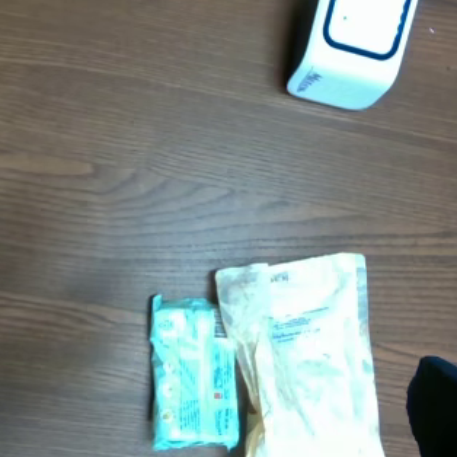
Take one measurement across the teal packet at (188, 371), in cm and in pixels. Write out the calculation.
Physical size ≈ 6.7 cm
Edges: (152, 373), (232, 370)
Apparent size = √((232 − 152)² + (373 − 370)²) = 80 px
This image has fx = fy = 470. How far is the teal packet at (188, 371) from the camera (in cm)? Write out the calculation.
Distance = focal length × physical size ÷ apparent size = 470 × 6.7 ÷ 80 = 39.4 cm
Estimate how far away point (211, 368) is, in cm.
39.8
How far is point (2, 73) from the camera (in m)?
0.429
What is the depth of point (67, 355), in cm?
40.3
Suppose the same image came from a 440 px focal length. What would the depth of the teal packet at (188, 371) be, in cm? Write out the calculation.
Distance = focal length × physical size ÷ apparent size = 440 × 6.7 ÷ 80 = 36.9 cm
